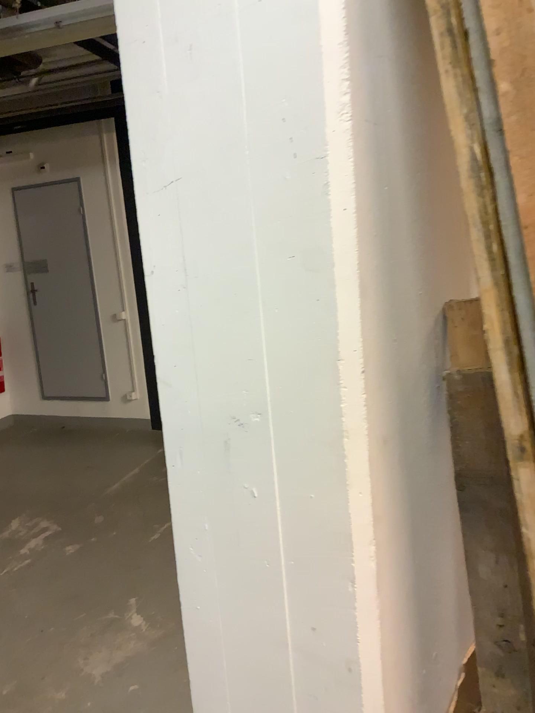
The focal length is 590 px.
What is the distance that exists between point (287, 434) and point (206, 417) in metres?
0.16

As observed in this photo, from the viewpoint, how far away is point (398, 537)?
2.80ft

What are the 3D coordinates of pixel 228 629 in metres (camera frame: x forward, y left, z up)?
(0.98, 0.06, -0.46)

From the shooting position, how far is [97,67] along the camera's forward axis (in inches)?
149

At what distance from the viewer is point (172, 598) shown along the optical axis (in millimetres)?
2785

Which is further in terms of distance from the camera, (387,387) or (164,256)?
(164,256)

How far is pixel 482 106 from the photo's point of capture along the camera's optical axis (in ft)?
2.00

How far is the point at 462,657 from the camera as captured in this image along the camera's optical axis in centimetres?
107

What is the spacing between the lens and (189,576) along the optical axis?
1024 mm

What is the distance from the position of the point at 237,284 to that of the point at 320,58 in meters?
0.31

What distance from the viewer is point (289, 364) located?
81cm

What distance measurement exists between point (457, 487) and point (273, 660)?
395mm

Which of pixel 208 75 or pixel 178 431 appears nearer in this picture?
pixel 208 75

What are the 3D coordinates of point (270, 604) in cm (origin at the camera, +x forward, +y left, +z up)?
(91, -1, -39)

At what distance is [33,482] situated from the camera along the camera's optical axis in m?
4.52

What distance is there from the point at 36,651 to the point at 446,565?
2153 mm

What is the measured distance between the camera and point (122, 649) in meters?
2.46

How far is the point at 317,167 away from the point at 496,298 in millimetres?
263

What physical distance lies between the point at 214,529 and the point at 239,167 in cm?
56

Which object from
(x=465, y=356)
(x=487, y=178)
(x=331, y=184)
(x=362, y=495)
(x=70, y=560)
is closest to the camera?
(x=487, y=178)

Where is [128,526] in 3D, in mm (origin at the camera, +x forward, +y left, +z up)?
(3625, 842, -1084)

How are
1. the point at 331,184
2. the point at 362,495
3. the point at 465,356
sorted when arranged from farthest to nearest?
the point at 465,356 → the point at 362,495 → the point at 331,184

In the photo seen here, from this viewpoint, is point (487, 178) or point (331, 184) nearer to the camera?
point (487, 178)
